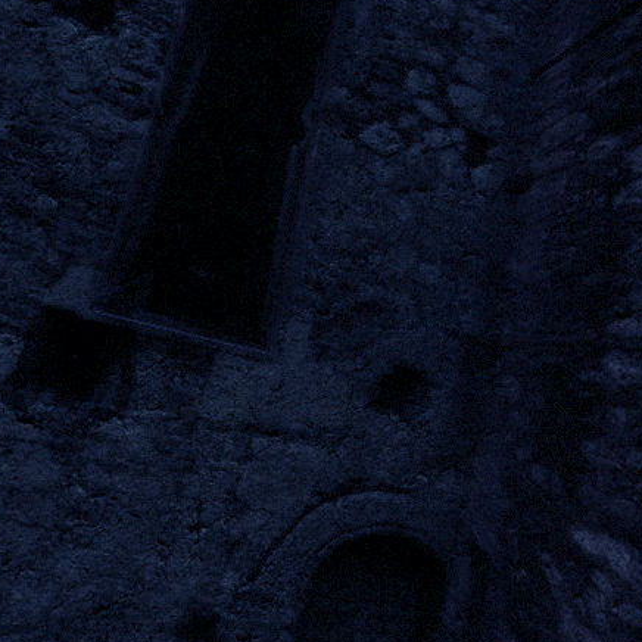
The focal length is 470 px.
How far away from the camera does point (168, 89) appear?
9.17 feet

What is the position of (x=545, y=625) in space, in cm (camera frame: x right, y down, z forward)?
(99, 134, 224)

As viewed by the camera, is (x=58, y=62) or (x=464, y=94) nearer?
(x=58, y=62)

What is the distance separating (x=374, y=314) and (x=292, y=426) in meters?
0.80

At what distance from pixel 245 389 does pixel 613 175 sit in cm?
218

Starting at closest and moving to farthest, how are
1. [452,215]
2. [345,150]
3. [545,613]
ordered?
[545,613] → [345,150] → [452,215]

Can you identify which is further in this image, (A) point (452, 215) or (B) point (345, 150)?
(A) point (452, 215)

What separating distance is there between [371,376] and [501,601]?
1.28m

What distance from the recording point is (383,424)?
2855 millimetres

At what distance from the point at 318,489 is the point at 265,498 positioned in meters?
0.30

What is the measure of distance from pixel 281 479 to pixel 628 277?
2.00 metres

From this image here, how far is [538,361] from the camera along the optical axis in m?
2.59

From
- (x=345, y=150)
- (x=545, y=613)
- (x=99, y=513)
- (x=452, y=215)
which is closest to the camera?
(x=545, y=613)

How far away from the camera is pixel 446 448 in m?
2.97

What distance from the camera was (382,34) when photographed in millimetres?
2821

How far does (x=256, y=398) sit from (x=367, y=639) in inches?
59.9

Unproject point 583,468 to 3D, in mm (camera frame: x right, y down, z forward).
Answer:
(1167, 648, 2198)

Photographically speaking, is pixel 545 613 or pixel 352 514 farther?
pixel 352 514

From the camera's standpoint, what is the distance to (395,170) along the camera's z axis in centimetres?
285

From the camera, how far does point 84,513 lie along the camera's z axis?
2.43 metres

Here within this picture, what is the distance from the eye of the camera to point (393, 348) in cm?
287

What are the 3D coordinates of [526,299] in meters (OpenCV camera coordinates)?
(1.19, -0.13, 2.76)

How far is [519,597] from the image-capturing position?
241cm
